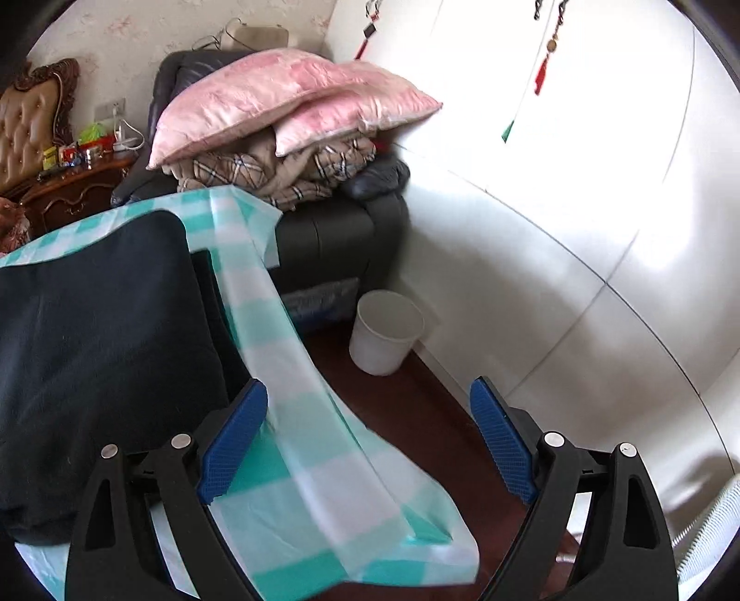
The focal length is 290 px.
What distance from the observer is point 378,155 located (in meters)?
0.818

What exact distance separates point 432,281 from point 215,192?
71.4 cm

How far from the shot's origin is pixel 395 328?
1.015 m

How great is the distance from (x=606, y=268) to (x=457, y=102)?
2.006 feet

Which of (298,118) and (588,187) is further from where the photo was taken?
(298,118)

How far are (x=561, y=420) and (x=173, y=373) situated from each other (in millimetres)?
885

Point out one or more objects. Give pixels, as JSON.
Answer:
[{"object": "white bin", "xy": [385, 331]}]

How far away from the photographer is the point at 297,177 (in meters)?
0.688

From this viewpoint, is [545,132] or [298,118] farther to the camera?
[298,118]

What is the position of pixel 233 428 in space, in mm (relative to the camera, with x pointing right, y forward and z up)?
(-45, 79, -39)

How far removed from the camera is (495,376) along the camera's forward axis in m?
0.822

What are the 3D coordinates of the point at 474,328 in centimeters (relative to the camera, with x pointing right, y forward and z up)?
(31.9, 84.9, -6.2)

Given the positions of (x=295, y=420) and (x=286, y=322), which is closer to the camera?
(x=295, y=420)

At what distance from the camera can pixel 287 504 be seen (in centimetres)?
14.4

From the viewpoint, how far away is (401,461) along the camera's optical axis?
0.678 feet

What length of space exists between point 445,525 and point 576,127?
76.4cm

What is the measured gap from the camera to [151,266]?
0.156m

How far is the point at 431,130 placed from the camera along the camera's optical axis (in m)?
0.762
